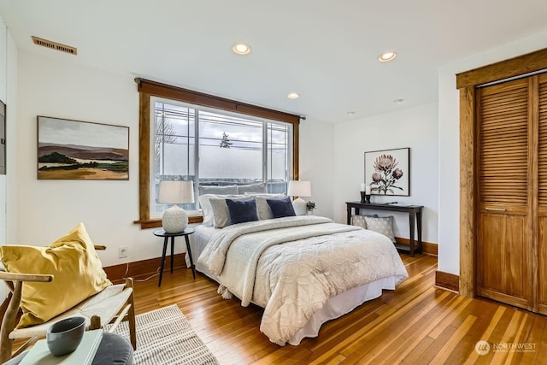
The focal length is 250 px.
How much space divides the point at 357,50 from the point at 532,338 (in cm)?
272

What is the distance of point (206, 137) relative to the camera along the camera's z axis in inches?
150

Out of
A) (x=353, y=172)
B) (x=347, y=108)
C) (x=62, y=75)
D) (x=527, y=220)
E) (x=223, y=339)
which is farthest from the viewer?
(x=353, y=172)

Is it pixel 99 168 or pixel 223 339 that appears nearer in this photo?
pixel 223 339

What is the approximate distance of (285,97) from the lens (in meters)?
3.79

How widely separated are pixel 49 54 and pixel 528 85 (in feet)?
14.9

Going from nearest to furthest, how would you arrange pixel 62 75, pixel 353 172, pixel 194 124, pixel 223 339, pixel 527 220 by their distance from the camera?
pixel 223 339 < pixel 527 220 < pixel 62 75 < pixel 194 124 < pixel 353 172

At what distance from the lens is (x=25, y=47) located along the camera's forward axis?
7.98 feet

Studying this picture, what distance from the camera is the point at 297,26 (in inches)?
82.4

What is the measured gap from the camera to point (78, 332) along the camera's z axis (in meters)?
1.04

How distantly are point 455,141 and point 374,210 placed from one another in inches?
91.9

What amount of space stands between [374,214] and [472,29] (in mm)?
3243

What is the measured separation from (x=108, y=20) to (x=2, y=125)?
47.5 inches

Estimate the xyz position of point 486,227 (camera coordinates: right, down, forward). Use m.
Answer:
(2.11, 0.45, 2.52)

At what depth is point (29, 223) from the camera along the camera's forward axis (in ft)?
8.27

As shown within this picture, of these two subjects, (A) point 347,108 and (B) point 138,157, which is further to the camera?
(A) point 347,108

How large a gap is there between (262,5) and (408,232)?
404 centimetres

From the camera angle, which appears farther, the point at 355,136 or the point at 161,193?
the point at 355,136

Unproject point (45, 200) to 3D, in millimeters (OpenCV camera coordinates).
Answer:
(-2325, 183, 2602)

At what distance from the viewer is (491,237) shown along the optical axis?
2484 millimetres

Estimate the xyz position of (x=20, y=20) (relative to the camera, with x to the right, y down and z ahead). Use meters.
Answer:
(-2.03, -1.29, 2.04)

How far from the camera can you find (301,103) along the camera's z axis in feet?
13.4

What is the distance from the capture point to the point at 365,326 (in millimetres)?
2055
